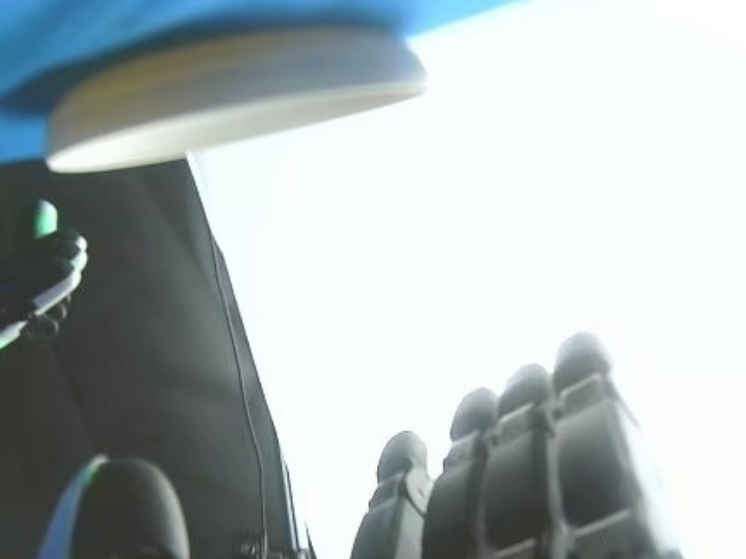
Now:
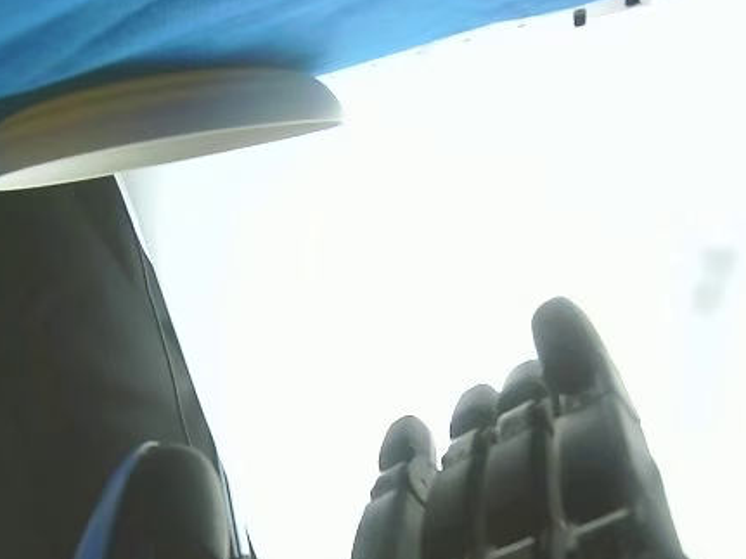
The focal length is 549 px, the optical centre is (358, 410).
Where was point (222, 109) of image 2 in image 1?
[300, 74]
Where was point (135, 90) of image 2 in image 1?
[207, 55]
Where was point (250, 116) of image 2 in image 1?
[330, 82]
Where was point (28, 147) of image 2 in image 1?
[95, 122]
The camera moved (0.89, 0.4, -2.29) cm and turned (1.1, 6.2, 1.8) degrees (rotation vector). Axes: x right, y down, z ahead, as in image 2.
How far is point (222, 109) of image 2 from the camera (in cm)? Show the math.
Match in image 1: (300, 74)
Lens distortion: too large to triangulate
Depth: about 21.7 cm
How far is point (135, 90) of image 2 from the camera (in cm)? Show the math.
Match in image 1: (207, 55)
Lens distortion: too large to triangulate
Depth: about 21.4 cm
